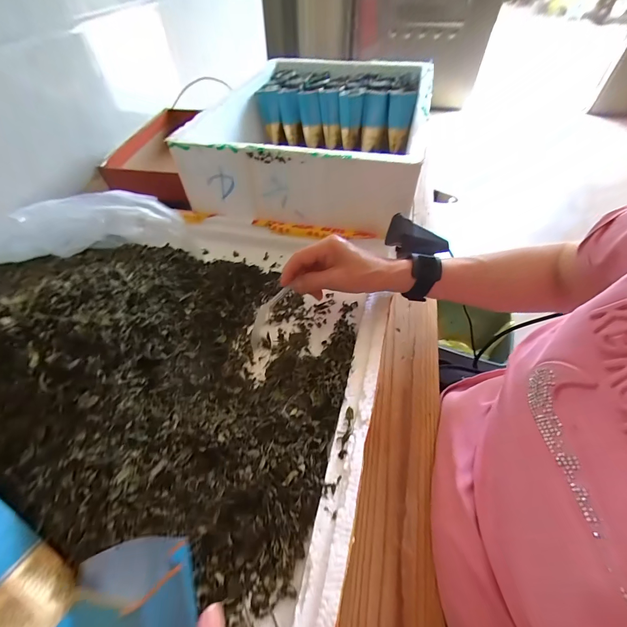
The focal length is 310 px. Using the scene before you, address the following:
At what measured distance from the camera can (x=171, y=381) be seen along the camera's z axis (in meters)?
0.332

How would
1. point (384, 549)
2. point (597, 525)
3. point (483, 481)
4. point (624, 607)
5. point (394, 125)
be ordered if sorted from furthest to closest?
point (394, 125)
point (384, 549)
point (483, 481)
point (597, 525)
point (624, 607)

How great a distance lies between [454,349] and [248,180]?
640mm

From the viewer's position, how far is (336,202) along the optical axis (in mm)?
470

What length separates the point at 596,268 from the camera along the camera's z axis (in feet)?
0.943

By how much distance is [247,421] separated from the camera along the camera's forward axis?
1.009 ft

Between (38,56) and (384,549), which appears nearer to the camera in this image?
(384,549)

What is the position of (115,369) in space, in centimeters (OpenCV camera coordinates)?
(-17.9, 5.1, 28.3)

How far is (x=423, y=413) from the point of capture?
1.187 feet

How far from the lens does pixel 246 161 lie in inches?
17.53

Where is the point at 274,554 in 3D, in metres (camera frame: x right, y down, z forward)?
(-0.032, 0.197, 0.257)

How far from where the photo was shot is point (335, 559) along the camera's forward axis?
238 mm

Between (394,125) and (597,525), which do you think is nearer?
(597,525)

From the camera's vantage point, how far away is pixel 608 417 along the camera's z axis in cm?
17.4

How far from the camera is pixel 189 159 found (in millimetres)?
451

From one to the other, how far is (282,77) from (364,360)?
72.3cm

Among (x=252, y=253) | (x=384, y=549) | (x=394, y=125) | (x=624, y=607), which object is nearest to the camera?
(x=624, y=607)

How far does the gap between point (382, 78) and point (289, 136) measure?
23.5 cm

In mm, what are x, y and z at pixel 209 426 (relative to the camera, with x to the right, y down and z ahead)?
(-96, 104, 288)

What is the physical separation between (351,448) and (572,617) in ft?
0.546

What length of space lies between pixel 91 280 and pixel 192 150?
0.245 m

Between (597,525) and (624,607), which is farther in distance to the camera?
(597,525)

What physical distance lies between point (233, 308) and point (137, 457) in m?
0.206
